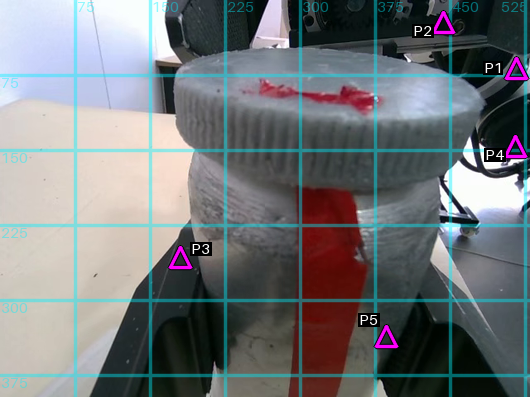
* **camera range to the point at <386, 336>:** 61 millimetres
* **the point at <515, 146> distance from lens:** 281 millimetres
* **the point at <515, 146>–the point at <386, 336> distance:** 302 millimetres
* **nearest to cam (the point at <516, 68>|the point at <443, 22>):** the point at <443, 22>
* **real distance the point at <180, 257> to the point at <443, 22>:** 110 millimetres
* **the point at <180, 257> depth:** 70 millimetres
